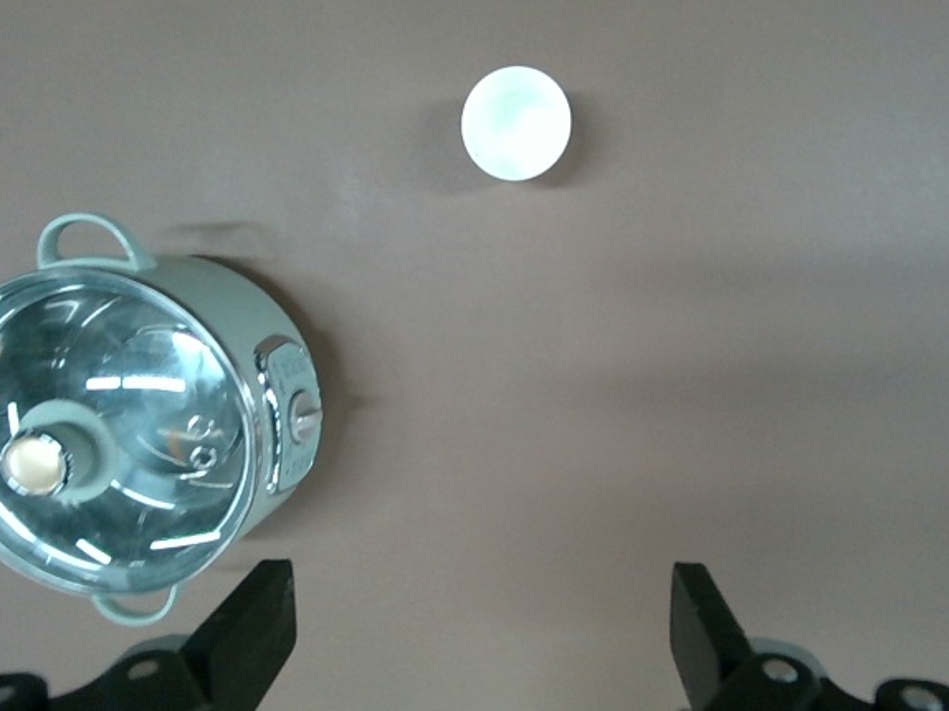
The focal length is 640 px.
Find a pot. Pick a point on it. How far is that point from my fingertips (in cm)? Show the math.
Where the fingertips would meet: at (482, 596), depth ≈ 16.4 cm
Pot: at (156, 414), depth ≈ 52.2 cm
Forward = object depth − fingertip depth = 52.2 − 16.4 = 35.8 cm
Right of the fingertips ≈ -29.0 cm
Down from the fingertips ≈ -1.3 cm
Total distance = √(forward² + right² + down²) = √(35.8² + (-29.0)² + (-1.3)²) = 46.1 cm
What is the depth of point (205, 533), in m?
0.490
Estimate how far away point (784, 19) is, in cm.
50.3
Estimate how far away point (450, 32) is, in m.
0.517
